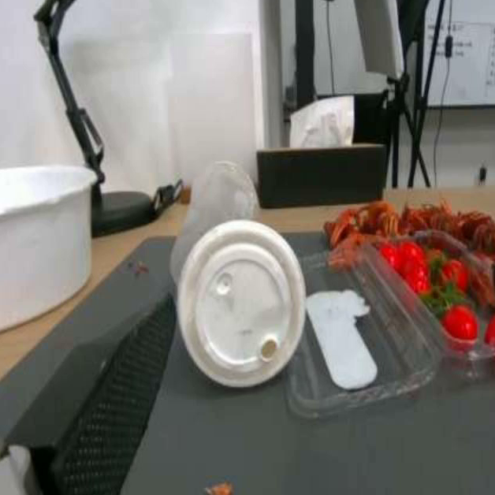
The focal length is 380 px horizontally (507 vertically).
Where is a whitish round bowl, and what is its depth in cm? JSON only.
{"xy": [5, 232], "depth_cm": 35.8}
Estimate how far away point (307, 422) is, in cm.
25.6
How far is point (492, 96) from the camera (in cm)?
243.9
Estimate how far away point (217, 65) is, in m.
0.695
